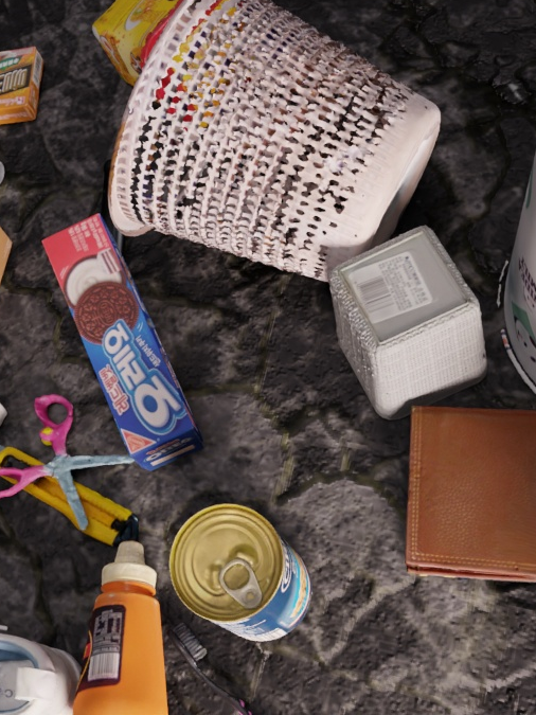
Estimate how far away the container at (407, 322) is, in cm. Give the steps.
Endpoints: (372, 248), (445, 396)
Actual size ≈ 11.9 cm
Size in pixels = √((445 - 372)² + (396 - 248)²) = 165 px
Focal length ≈ 970 px
Depth = focal length × actual size / size in pixels = 970 × 11.9 / 165 = 70.0 cm
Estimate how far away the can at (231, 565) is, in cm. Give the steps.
Endpoints: (170, 573), (308, 573)
Actual size ≈ 9.5 cm
Size in pixels = 308 - 170 = 138 px
Depth = focal length × actual size / size in pixels = 970 × 9.5 / 138 = 66.8 cm
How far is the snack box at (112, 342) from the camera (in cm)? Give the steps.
Endpoints: (73, 225), (172, 461)
Actual size ≈ 20.8 cm
Size in pixels = √((172 - 73)² + (461 - 225)²) = 256 px
Depth = focal length × actual size / size in pixels = 970 × 20.8 / 256 = 78.8 cm
